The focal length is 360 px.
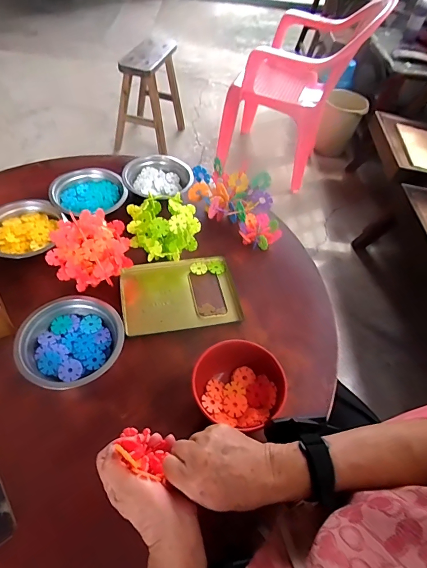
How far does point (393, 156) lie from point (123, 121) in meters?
1.110

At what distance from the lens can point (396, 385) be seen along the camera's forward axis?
1.042 metres

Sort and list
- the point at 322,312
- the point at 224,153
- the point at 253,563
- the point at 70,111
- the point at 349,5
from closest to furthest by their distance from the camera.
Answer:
the point at 253,563 < the point at 322,312 < the point at 224,153 < the point at 70,111 < the point at 349,5

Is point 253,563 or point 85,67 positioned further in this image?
point 85,67

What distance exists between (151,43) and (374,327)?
1420 millimetres

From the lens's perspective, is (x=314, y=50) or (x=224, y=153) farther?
(x=314, y=50)

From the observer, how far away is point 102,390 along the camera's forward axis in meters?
0.502

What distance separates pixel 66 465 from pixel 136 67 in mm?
1388

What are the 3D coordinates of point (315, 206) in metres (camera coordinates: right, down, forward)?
(0.422, -0.321, 1.486)

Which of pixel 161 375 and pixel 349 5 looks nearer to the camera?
pixel 161 375

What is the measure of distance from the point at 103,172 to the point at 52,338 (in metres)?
0.356

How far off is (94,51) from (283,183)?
1.336 m

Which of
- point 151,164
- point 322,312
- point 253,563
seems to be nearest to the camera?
point 253,563

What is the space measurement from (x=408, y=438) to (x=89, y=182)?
67.8 cm

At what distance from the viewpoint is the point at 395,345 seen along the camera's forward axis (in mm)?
1155

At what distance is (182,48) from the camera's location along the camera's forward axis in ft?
7.492

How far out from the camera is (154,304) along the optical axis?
59.8cm

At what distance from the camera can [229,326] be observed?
0.584 metres

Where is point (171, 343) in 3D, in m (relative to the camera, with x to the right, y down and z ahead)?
(-0.068, 0.094, 0.570)

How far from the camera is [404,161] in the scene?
127.9cm

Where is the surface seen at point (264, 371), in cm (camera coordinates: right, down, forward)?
(7.1, 12.4, 50.5)

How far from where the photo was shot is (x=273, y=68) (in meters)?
1.463

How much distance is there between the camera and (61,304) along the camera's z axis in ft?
1.719
